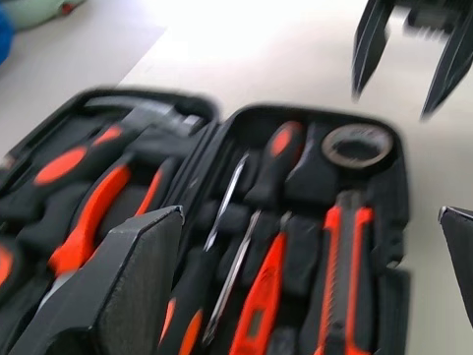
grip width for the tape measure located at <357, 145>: 5.3 cm
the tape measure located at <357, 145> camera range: 29.8 cm
